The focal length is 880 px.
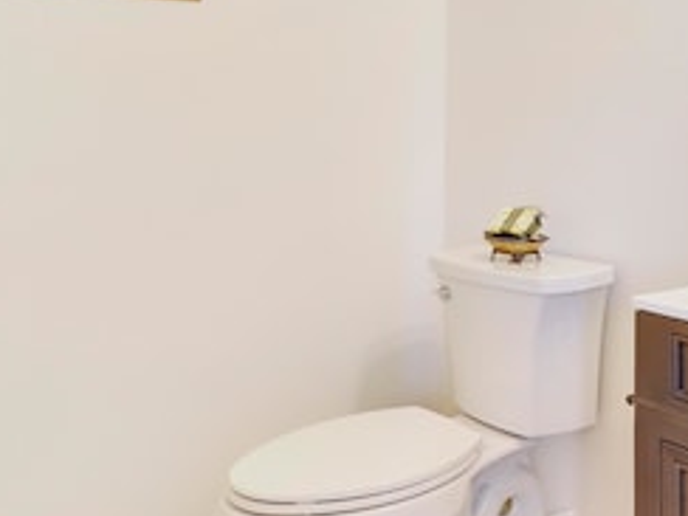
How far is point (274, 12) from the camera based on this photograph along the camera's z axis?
2181 millimetres

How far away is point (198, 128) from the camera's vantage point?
84.3 inches

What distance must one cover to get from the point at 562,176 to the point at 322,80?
2.20 ft

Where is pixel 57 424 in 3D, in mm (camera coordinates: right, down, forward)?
(-573, 334, 2112)

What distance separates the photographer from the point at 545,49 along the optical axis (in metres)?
2.01

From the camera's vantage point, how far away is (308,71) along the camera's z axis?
7.34ft

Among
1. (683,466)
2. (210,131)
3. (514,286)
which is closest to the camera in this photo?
(683,466)

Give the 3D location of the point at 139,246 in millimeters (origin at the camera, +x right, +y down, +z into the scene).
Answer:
(-434, -37, 2134)

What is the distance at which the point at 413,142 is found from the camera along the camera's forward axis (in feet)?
7.85

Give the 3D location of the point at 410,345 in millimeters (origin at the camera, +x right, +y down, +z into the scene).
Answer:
(193, 233, 2478)

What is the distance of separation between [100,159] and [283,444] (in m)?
0.74

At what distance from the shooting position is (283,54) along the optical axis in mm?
2205

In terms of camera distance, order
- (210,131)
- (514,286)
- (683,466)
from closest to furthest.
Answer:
(683,466), (514,286), (210,131)

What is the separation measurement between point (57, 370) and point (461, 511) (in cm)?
93

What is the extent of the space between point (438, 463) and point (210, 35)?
111 centimetres

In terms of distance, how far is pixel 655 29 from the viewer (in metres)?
1.69

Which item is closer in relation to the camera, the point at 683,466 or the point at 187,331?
the point at 683,466

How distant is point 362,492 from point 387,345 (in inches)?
34.1

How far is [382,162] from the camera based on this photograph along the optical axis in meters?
2.36

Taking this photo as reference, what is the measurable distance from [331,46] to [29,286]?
860 mm

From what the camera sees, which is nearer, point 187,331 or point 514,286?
point 514,286

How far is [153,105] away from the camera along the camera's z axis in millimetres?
2097

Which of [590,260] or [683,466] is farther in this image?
[590,260]
